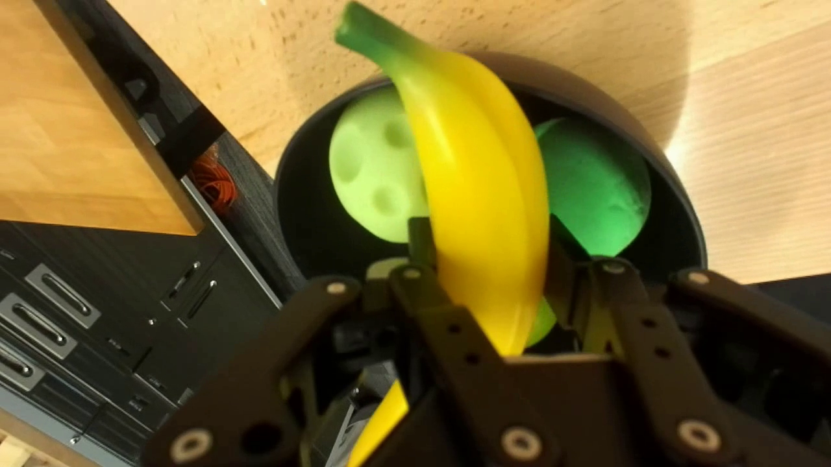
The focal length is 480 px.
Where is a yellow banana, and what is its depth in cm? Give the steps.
Location: (477, 148)
Edge pixels: (425, 182), (534, 135)
Apparent size = √((534 - 425)² + (182 - 135)²) = 119 px
Actual size ≈ 3.4 cm
Distance = focal length · actual size / apparent size = 480 · 3.4 / 119 = 13.7 cm
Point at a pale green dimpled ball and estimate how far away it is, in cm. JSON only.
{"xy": [367, 127], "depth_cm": 16.1}
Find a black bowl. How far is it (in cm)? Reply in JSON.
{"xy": [333, 247], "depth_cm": 23.5}
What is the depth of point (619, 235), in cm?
18.0
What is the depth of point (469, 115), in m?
0.127
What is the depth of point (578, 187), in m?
0.174
